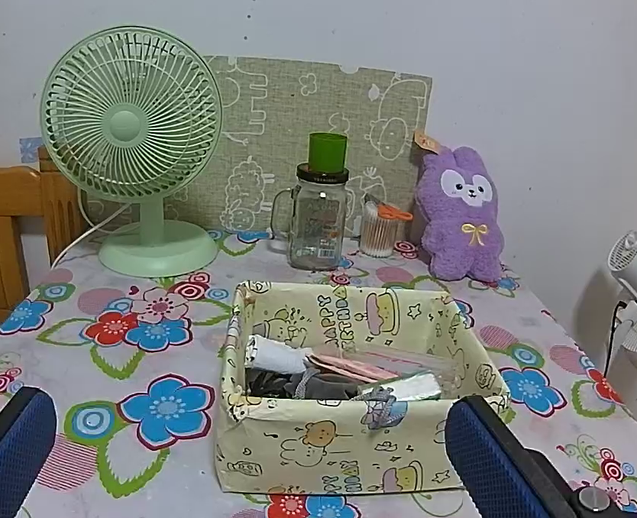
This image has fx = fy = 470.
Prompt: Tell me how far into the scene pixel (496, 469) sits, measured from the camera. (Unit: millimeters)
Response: 85 mm

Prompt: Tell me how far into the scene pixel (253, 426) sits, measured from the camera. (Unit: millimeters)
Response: 265 mm

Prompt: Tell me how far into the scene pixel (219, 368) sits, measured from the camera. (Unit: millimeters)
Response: 443 mm

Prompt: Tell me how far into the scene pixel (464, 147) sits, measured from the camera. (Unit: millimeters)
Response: 753 mm

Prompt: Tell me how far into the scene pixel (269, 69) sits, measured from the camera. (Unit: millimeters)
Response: 681 mm

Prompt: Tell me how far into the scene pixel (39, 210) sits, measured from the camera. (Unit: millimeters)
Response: 683 mm

